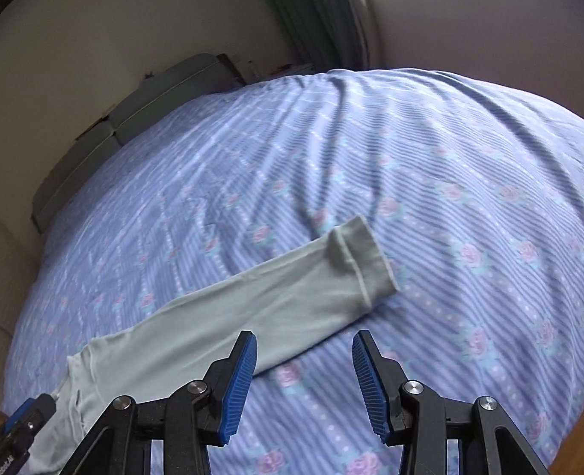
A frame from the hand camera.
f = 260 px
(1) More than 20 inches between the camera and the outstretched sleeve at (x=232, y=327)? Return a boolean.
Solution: False
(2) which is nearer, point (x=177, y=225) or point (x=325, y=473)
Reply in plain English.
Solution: That's point (x=325, y=473).
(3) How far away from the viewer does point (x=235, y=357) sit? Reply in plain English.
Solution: It's 3.5 inches away.
